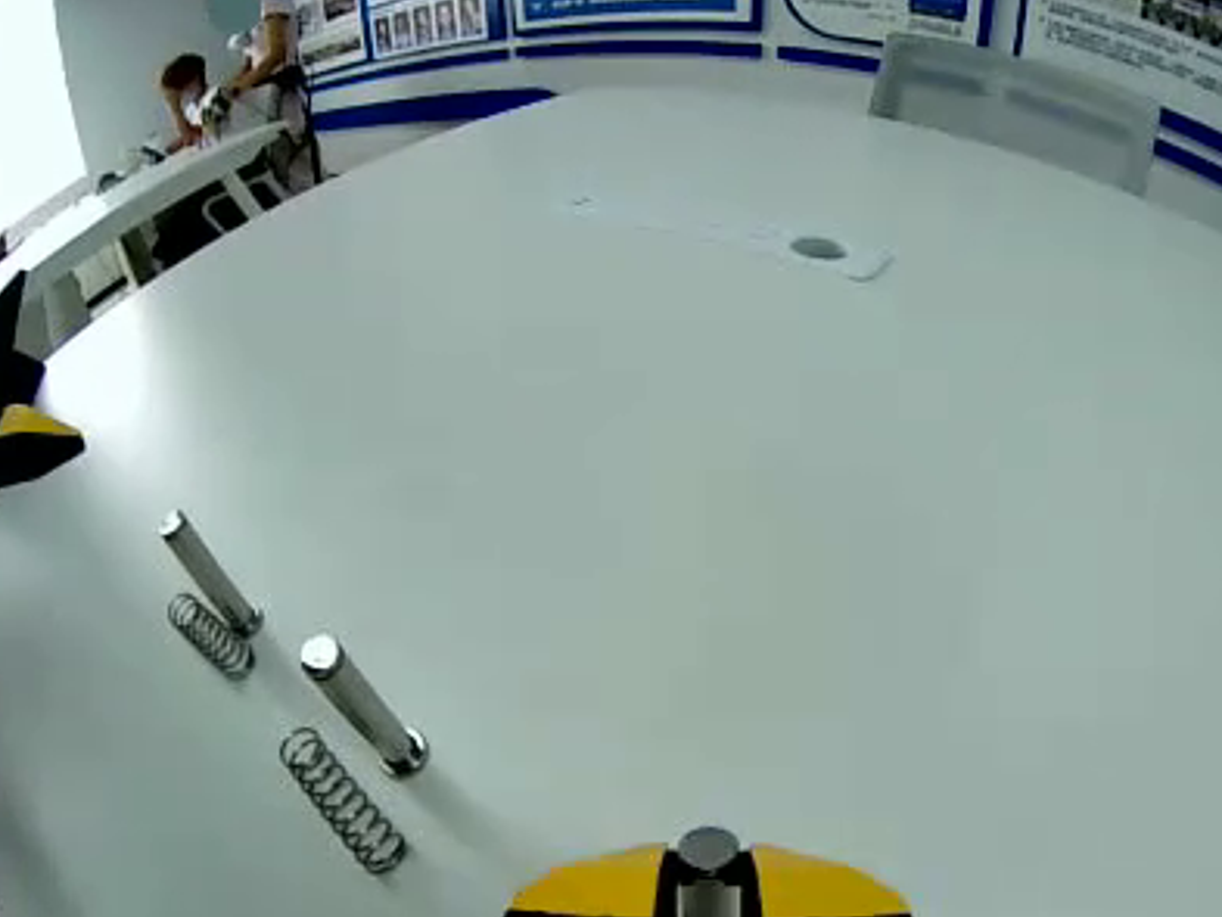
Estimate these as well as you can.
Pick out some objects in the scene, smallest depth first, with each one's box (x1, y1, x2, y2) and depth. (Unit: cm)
1. metal coil spring: [280, 727, 407, 877]; 16.6 cm
2. metal coil spring: [168, 591, 255, 681]; 19.9 cm
3. gray chair: [871, 34, 1160, 196]; 65.4 cm

